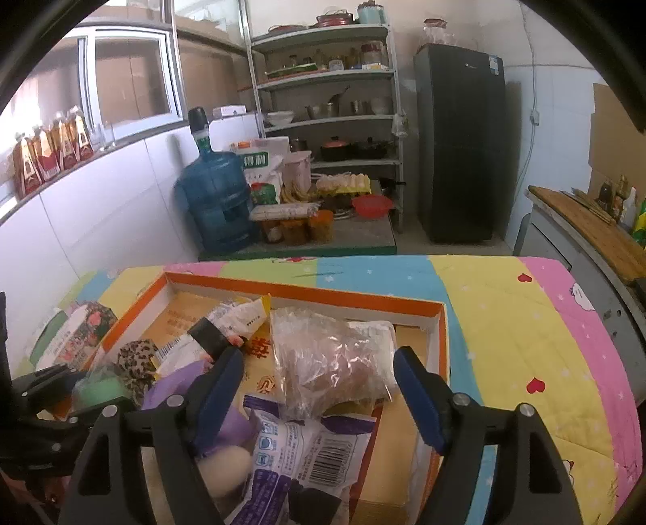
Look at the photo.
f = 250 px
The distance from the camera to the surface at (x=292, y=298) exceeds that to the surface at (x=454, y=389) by 2.7 inches.
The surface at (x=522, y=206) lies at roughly 51.9 inches from the camera.
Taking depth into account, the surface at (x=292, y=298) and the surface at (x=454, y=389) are 5.9 inches apart.
